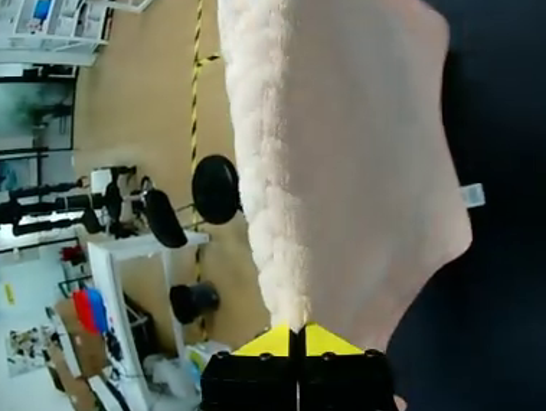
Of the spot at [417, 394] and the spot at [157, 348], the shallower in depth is the spot at [417, 394].
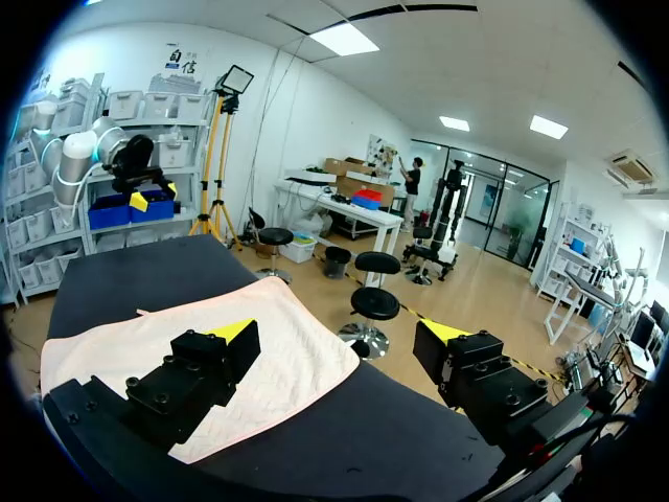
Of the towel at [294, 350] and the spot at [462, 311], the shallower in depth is the towel at [294, 350].
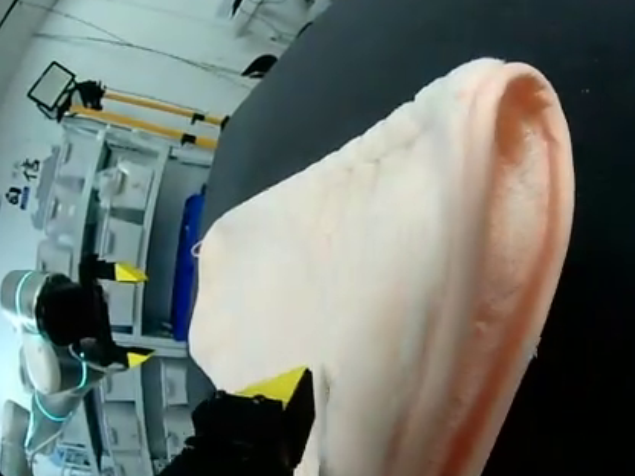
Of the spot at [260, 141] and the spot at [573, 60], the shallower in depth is the spot at [573, 60].
